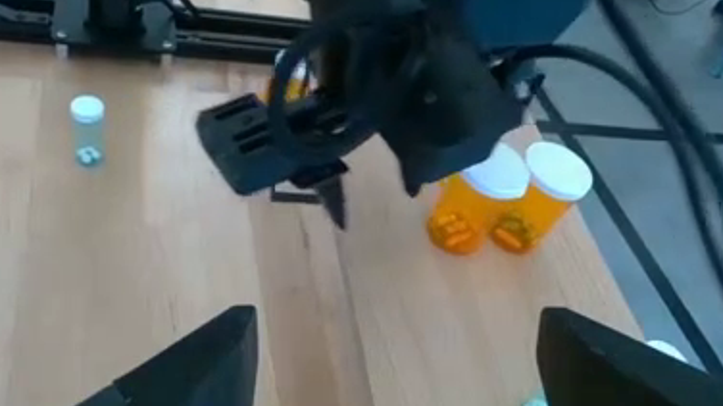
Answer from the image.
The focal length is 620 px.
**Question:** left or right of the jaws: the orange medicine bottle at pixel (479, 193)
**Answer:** right

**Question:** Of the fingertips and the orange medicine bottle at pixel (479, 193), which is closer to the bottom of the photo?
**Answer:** the fingertips

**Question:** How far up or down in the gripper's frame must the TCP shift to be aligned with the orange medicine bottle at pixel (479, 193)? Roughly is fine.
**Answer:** 5cm down

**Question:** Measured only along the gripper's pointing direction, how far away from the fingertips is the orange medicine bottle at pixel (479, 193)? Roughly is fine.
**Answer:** 27cm

